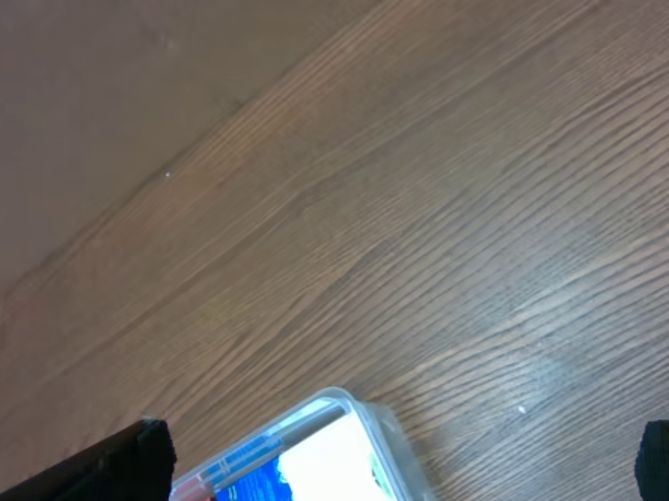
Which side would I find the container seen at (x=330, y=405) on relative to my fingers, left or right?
left

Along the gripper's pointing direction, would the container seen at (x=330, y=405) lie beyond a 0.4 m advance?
no

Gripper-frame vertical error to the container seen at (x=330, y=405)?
down: 0.185 m

